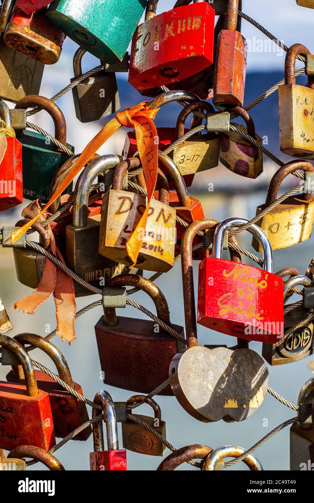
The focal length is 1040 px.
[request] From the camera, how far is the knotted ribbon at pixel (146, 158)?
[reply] 48.6 cm
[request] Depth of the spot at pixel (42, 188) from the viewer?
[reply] 51.7 cm
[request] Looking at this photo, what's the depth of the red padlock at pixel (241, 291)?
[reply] 45.7 cm
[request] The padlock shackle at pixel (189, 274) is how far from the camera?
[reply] 48.3 cm
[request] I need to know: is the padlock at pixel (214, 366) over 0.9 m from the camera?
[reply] no
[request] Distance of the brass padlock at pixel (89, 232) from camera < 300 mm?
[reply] no
